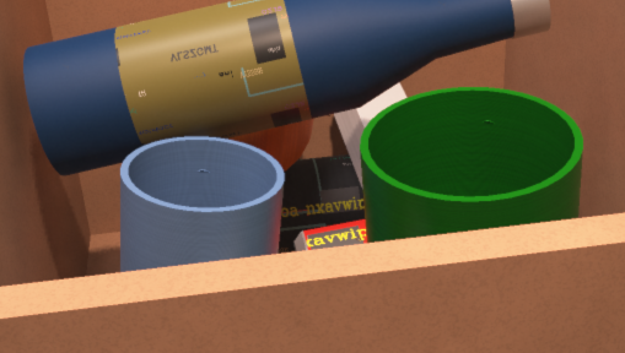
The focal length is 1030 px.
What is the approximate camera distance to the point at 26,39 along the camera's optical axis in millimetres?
524

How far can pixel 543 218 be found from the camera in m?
0.348

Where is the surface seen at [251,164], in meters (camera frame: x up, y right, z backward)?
(0.005, -0.026, -0.445)

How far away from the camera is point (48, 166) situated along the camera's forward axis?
54.7cm

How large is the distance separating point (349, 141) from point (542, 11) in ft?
0.554

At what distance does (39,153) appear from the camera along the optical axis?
0.525 meters

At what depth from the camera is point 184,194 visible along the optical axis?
45.7 cm

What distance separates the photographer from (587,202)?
1.733 feet

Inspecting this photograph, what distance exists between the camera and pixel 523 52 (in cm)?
61.2

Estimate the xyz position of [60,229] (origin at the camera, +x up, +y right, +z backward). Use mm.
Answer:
(-29, -134, -563)

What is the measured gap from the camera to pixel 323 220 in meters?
0.584

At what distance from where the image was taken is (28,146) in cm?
49.8

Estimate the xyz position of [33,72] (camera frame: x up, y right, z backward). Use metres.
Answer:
(0.044, -0.118, -0.449)
